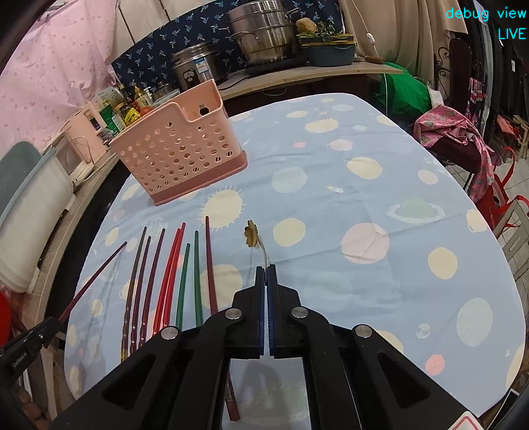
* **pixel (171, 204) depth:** 0.316 metres.
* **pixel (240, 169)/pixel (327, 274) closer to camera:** Pixel (327, 274).
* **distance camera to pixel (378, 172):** 0.231 metres.
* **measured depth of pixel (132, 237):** 0.301 metres.
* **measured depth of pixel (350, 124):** 0.322 metres.
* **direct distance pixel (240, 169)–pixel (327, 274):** 0.208 metres.
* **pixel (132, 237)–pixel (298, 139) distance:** 0.330 metres.
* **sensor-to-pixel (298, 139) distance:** 0.326 metres.
